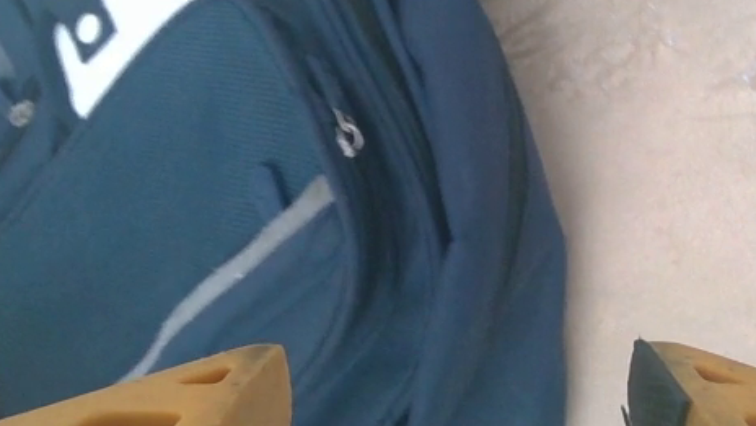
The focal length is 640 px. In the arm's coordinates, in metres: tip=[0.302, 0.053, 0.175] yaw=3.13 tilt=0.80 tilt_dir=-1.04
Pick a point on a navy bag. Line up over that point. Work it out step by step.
Navy bag: at (235, 121)
Spot straight below the gripper: (671, 310)
Gap right in the picture ≈ -0.136 m
Gap up in the picture ≈ 0.067 m
Picture right, in the arm's axes = (cos(yaw), sin(yaw)) = (cos(3.13), sin(3.13)) = (-1.000, 0.012)
Picture up, in the arm's axes = (-sin(yaw), cos(yaw)) = (-0.012, -1.000)
Move = gap right × picture right + gap up × picture up = -0.136 × (-1.000, 0.012) + 0.067 × (-0.012, -1.000) = (0.135, -0.069) m
Target = tip + move = (0.302, 0.053) + (0.135, -0.069) = (0.437, -0.016) m
Distance to move = √(0.135² + (-0.069)²) = 0.152 m
Lined up to begin with (within 0.02 m)? 0.152 ≥ 0.02, so no
